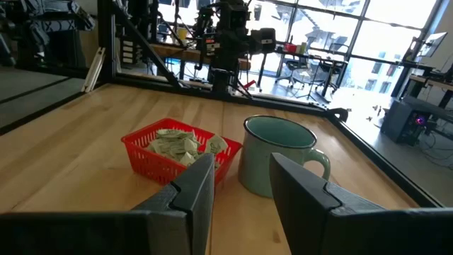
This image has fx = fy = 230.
how far do I still have to push forward to be even with the cup @ (276, 134)
a) 0.268m b) 0.417m c) 0.173m
a)
What lateral offset separates the cup @ (276, 134) from the gripper's fingertips?
a) 0.077m left b) 0.077m right
b)
